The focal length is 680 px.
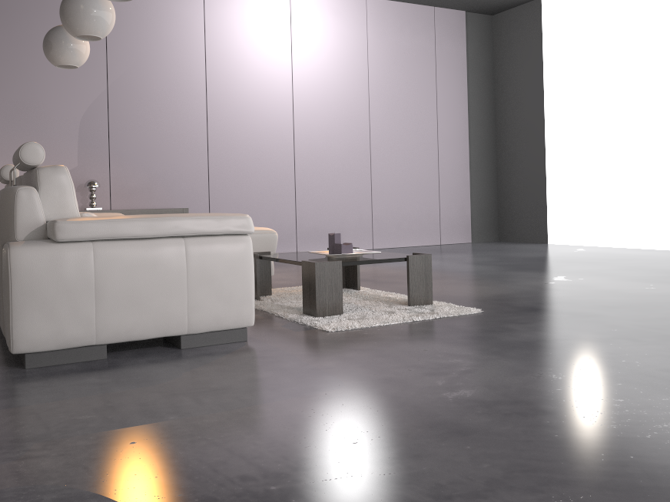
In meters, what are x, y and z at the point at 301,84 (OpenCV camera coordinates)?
(-0.38, -1.87, 7.54)

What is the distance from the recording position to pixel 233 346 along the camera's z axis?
9.10 feet

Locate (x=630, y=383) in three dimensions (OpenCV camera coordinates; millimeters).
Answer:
(892, 398, 2094)

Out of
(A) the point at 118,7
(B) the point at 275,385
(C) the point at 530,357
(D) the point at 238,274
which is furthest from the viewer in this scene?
(A) the point at 118,7

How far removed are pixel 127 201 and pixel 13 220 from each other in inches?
167

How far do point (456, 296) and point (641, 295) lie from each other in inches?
40.7

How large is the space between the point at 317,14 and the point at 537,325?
556 cm

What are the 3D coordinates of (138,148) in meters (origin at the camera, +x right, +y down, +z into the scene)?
(-1.96, -1.02, 6.72)

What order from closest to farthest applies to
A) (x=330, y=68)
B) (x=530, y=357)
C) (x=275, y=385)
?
(x=275, y=385) < (x=530, y=357) < (x=330, y=68)

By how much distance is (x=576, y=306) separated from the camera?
3.55 metres

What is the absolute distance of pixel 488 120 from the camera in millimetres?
8891

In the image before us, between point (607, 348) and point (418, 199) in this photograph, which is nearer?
point (607, 348)

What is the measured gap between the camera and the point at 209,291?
9.01 ft

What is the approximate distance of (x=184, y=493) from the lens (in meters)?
1.38

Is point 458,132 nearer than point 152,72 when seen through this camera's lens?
No

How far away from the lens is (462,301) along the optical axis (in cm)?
383

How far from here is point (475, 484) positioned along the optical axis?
139 centimetres

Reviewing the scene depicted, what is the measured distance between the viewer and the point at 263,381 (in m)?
2.23

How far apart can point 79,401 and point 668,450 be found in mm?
1580

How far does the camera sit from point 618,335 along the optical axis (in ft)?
9.16

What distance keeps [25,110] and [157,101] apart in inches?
48.3

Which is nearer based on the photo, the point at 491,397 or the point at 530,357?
the point at 491,397

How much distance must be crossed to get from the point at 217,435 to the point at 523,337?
1.52 meters
